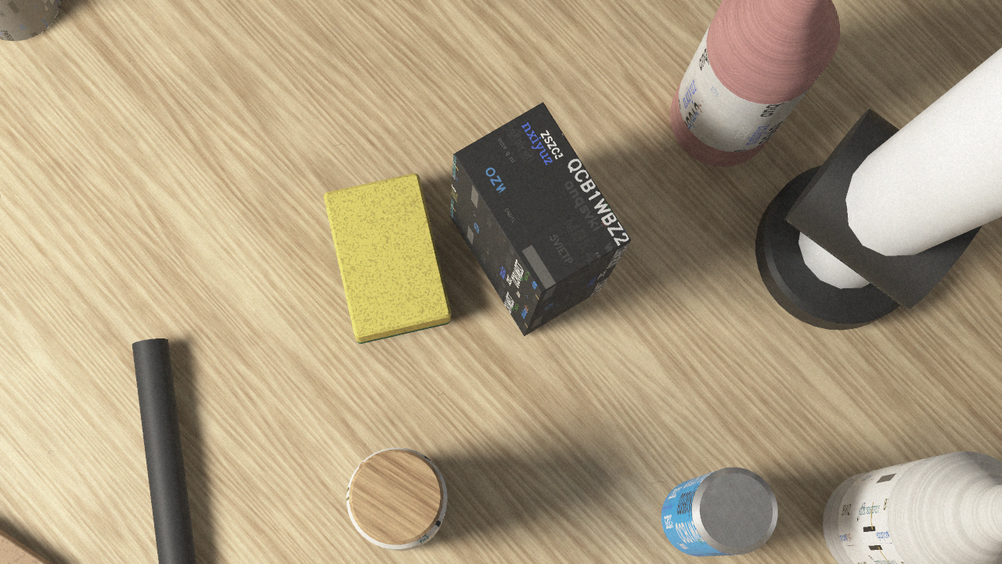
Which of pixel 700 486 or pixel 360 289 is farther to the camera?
pixel 360 289

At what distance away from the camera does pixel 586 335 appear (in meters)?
1.069

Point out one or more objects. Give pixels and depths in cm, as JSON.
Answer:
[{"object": "sponge", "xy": [387, 258], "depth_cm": 103.9}, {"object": "box", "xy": [535, 218], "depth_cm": 90.9}]

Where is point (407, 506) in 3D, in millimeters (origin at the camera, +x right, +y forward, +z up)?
(-57, 914, -136)

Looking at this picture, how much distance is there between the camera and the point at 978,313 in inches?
42.69

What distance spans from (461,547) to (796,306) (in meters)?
0.286

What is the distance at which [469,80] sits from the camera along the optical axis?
1.100 meters

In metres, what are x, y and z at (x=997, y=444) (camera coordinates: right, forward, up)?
(0.352, 1.067, -0.115)

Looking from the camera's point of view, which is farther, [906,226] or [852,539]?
[852,539]

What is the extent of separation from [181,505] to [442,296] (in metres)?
0.225

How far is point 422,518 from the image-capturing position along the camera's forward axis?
35.94 inches

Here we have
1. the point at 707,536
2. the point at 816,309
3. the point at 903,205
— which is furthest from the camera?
the point at 816,309

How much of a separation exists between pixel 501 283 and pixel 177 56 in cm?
29.5

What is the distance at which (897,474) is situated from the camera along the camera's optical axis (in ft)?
3.020

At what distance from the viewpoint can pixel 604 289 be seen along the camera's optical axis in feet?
3.528

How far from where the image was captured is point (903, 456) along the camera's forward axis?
1063 mm

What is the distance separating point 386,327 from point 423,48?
0.710ft

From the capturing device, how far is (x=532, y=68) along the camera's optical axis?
43.46 inches
